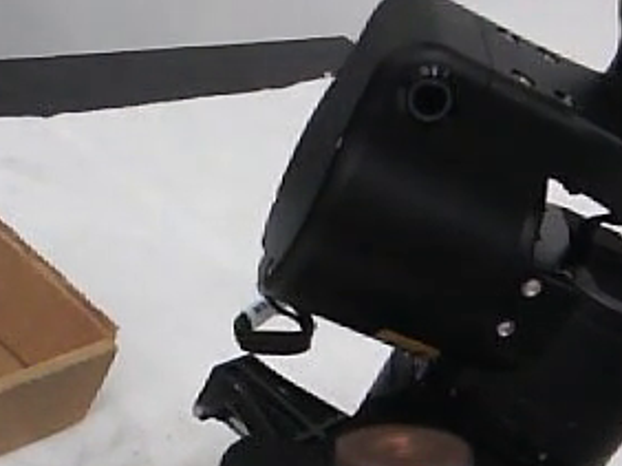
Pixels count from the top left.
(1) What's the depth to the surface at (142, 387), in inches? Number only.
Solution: 17.8
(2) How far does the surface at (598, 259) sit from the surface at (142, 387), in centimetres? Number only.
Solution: 24.2
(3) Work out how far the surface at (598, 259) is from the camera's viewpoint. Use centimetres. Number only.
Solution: 26.4
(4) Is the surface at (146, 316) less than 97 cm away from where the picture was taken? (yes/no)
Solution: yes
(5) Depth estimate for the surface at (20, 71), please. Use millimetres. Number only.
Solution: 662
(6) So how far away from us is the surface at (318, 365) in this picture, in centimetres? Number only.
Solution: 51.3
